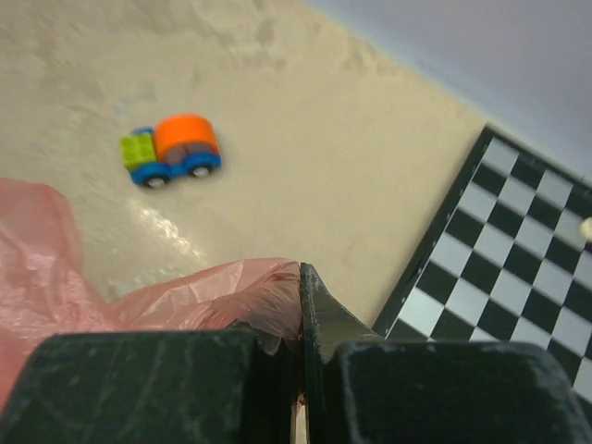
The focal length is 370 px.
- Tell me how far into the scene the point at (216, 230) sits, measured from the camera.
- The point at (216, 230) appears at a camera distance of 38.8 cm.
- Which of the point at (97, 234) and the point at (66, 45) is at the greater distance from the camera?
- Of the point at (97, 234) and the point at (66, 45), the camera is farther from the point at (66, 45).
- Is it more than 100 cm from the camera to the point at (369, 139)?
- nope
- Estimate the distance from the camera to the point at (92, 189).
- In camera coordinates, the point at (92, 189) has a depth of 38.9 cm.
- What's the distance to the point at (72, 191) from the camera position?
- The z-distance from the camera to the point at (72, 191) is 38.6 cm.
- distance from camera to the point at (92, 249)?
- The distance between the camera and the point at (92, 249) comes out to 36.9 cm.
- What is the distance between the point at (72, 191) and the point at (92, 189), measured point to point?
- In the real scene, the point at (72, 191) and the point at (92, 189) are separated by 2.1 cm, point to point.
